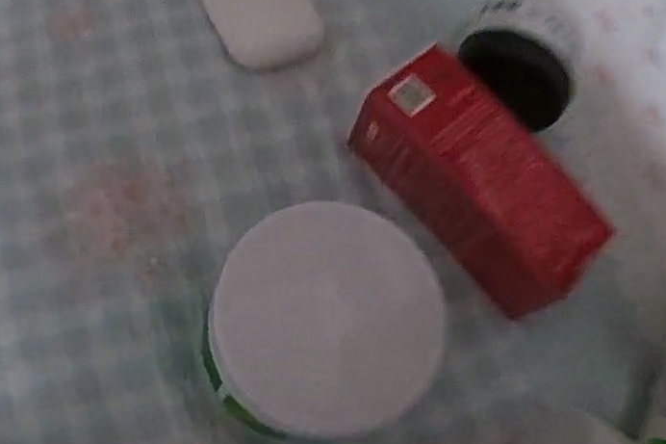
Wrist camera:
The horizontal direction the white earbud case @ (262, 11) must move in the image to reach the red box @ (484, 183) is right.
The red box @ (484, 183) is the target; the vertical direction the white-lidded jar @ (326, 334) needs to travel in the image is up.
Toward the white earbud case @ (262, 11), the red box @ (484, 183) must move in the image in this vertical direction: up.
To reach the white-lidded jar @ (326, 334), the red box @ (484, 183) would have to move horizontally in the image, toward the left.
